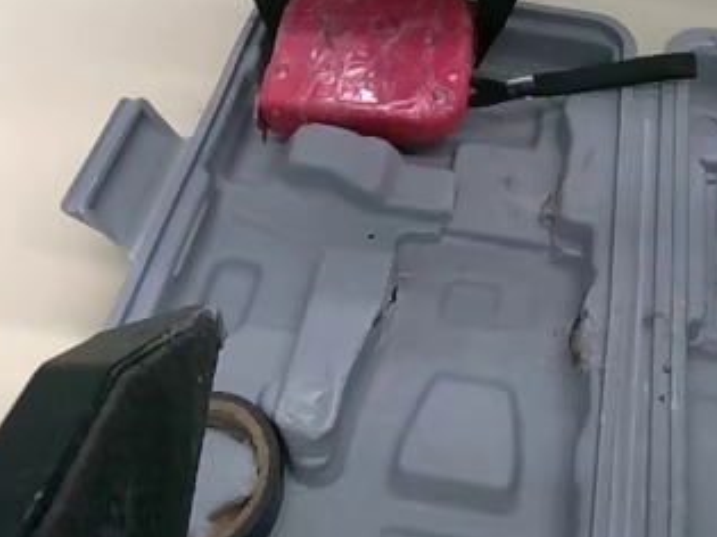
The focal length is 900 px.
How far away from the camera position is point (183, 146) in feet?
0.83

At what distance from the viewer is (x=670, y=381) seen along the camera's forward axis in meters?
0.20

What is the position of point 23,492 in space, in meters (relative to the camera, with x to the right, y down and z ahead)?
(-0.022, 0.015, 0.063)

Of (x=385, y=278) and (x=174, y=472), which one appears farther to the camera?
(x=385, y=278)

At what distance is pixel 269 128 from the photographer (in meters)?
0.26

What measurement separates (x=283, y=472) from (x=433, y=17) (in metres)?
0.14

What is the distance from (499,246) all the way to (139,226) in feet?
0.31

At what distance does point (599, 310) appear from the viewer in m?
0.22

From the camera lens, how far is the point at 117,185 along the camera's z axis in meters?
0.23

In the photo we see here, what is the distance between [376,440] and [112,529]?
0.466 ft

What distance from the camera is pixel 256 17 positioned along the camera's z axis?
0.28m

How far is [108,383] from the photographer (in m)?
0.07

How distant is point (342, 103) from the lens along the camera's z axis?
253mm

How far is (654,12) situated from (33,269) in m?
0.22

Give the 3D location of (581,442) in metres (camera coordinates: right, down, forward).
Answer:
(0.051, 0.040, 0.201)

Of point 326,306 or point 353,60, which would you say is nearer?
point 326,306

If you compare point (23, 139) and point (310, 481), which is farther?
point (23, 139)

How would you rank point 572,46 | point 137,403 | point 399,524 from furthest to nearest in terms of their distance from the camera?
point 572,46
point 399,524
point 137,403

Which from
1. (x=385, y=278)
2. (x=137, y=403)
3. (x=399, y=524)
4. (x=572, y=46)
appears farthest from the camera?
(x=572, y=46)

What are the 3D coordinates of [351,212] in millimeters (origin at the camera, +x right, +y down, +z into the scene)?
(-1, -15, 248)

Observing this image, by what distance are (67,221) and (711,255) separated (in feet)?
0.58

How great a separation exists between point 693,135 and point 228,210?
0.438 ft

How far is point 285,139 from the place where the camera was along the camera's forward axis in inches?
10.31
